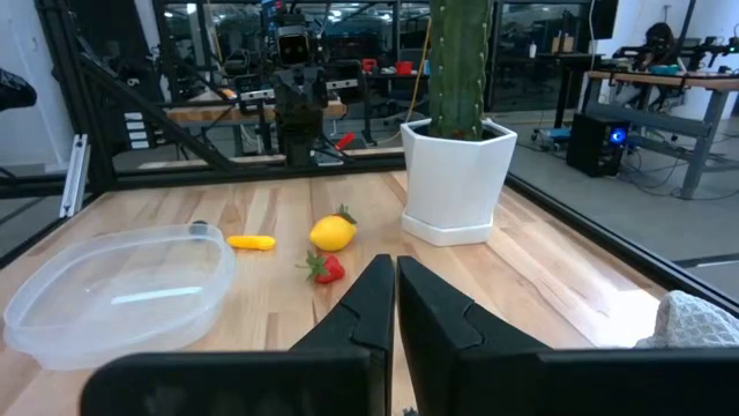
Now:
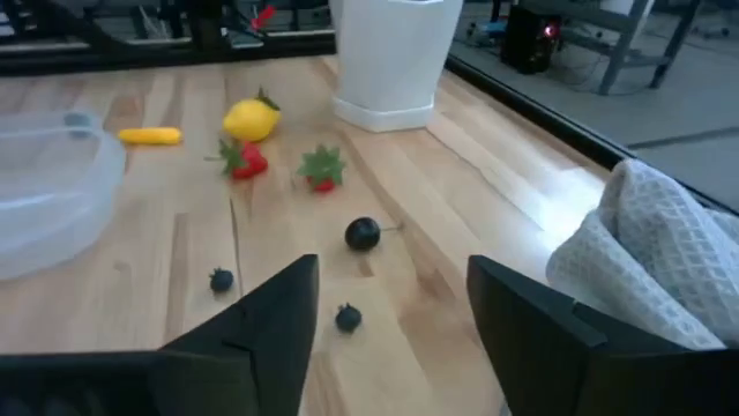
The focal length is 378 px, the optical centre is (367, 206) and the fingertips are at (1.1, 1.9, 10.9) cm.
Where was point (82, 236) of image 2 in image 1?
[199, 328]
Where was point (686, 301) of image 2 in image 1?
out of view
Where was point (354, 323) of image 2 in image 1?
out of view
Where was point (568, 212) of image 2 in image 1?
[627, 333]
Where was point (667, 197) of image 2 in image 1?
[715, 331]
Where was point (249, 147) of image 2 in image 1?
[331, 257]
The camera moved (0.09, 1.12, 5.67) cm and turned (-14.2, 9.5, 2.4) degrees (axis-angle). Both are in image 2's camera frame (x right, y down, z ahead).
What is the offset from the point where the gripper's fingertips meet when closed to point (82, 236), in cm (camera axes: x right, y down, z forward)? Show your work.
Match in image 1: (199, 328)
Lens distortion: small
Corrected for the turn = (199, 328) rotated by (14.2, -9.5, -2.4) degrees = (132, 245)
Shift in x = 132 − 82 = 50 px
Pixels from centre = 132 − 367 = -235 px
Depth = (focal length × move right − pixels from centre × move ahead) / shift = (378 × 0.09 − (-235) × 5.67) / 50 = (34.02 − (-1332.45)) / 50 = 1366.47 / 50 = 27.3 cm
Right of the camera ≈ -20.9 cm
Down from the camera ≈ 2.2 cm
Offset = (right, down, depth) − fingertips = (-20.9, 2.2, 27.3) − (1.1, 1.9, 10.9) = (-22.0, 0.3, 16.4) cm
Between the fingers? no
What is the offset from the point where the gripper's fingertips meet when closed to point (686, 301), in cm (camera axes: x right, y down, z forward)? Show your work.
Match in image 1: out of view, so can't triangulate
Depth ≈ 18.5 cm
Right of the camera ≈ 15.8 cm
Down from the camera ≈ 4.7 cm
Offset = (right, down, depth) − fingertips = (15.8, 4.7, 18.5) − (1.1, 1.9, 10.9) = (14.7, 2.8, 7.6) cm
Between the fingers? no
